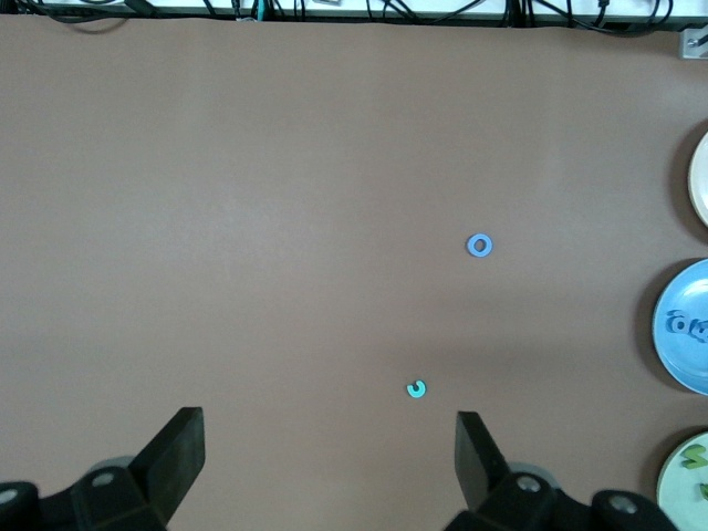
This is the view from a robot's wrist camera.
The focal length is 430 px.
### Determine the distance from the teal-green curved letter at pixel (x=417, y=387) to the surface at (x=19, y=285).
(A) 60 cm (B) 37 cm (C) 159 cm (D) 98 cm
A

### What's the depth of the teal-green curved letter at pixel (x=417, y=387) in this frame?
(A) 34 cm (B) 18 cm (C) 62 cm
C

### Distance of the surface at (x=410, y=444) from the lens?
(A) 89 cm (B) 62 cm
B

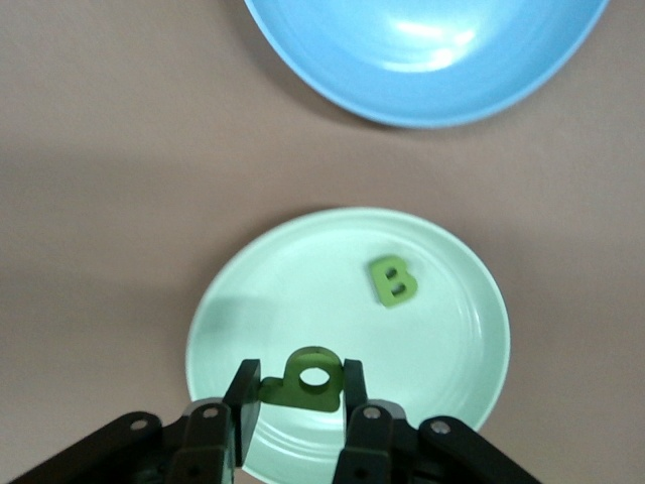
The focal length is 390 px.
### Determine the distance from the green letter at pixel (x=306, y=378) to the surface at (x=206, y=327).
(A) 8 cm (B) 14 cm
A

### What's the depth of the green letter at pixel (x=306, y=378) in this frame?
(A) 16 cm (B) 9 cm
A

### Distance of the surface at (x=412, y=57) from the lens?
(A) 38 cm (B) 21 cm
B

